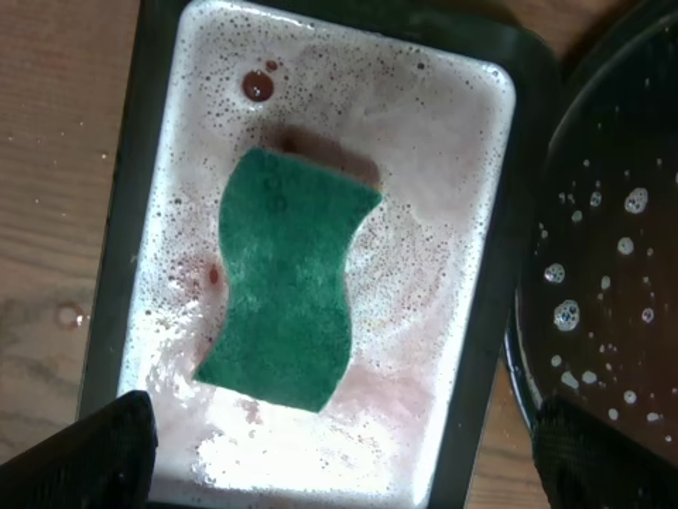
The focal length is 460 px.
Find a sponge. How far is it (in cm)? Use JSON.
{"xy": [295, 207], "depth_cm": 21.0}
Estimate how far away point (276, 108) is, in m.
0.23
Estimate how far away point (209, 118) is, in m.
0.22
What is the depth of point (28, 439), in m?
0.24
